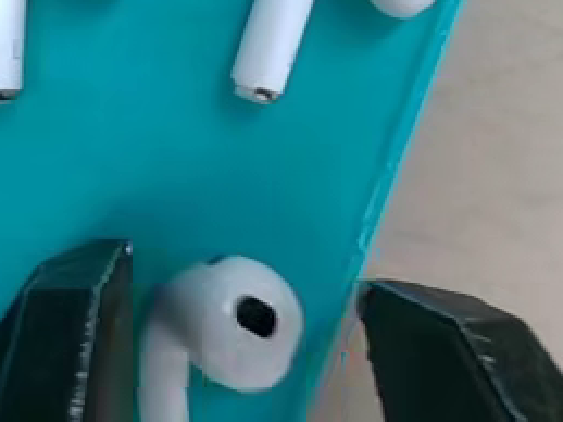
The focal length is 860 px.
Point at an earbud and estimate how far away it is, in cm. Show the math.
Location: (209, 344)
Endpoints: (138, 409), (281, 278)
Size in the image = √((281 - 138)² + (409 - 278)²) = 194 px
Physical size ≈ 2.4 cm
Distance = focal length · physical size / size in the image = 860 · 2.4 / 194 = 10.6 cm
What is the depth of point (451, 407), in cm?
7.9
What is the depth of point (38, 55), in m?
0.095
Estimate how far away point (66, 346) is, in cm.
7.8
